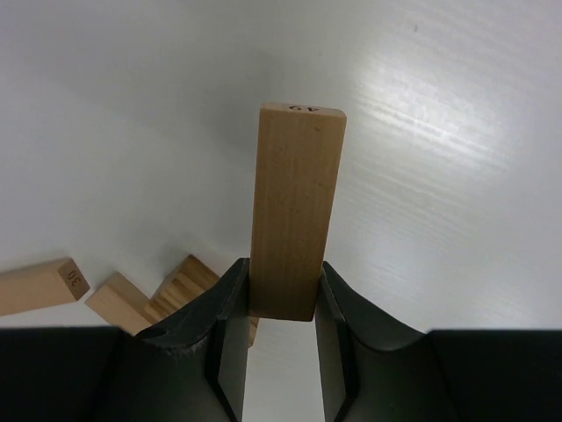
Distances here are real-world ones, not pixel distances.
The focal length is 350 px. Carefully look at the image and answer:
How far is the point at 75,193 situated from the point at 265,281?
0.470 ft

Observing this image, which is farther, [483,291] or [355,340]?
[483,291]

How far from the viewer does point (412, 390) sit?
3.7cm

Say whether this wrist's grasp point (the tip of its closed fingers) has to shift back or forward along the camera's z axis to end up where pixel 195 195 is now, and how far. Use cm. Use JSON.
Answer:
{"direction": "forward", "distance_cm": 4.3}

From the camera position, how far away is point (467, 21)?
14.4 centimetres

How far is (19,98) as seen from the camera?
0.177 m

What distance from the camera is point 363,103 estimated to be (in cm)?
16.2

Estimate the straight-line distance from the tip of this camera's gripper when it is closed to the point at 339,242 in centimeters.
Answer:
5.7

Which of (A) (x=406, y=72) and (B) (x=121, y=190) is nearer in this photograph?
(A) (x=406, y=72)

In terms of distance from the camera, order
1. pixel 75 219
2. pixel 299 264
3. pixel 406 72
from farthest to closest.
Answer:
pixel 75 219, pixel 406 72, pixel 299 264

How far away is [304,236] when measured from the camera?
11.3 cm

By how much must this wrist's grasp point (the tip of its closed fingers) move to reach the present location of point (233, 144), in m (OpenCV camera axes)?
(-0.025, -0.058, 0.028)

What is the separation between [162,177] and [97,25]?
0.076 m

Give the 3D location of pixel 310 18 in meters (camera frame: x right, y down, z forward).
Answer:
(0.010, -0.086, 0.149)

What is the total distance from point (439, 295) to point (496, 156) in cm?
8.6

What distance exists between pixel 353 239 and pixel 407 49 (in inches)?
3.85

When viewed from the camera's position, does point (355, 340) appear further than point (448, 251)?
No

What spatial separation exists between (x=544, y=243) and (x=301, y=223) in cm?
15.3

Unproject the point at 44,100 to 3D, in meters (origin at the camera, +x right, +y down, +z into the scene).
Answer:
(-0.126, -0.059, 0.176)

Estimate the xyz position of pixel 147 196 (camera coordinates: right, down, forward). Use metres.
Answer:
(-0.079, -0.011, 0.194)

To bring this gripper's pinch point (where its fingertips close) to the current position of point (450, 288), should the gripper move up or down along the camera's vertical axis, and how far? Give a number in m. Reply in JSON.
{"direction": "down", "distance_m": 0.022}

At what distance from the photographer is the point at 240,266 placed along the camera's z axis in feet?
0.405

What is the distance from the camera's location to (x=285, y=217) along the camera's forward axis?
4.32 inches

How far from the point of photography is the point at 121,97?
172 millimetres

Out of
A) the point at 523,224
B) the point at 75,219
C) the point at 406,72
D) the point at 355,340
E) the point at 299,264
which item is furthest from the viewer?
the point at 75,219

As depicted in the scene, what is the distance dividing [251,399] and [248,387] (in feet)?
0.045

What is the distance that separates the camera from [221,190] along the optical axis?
0.189 m
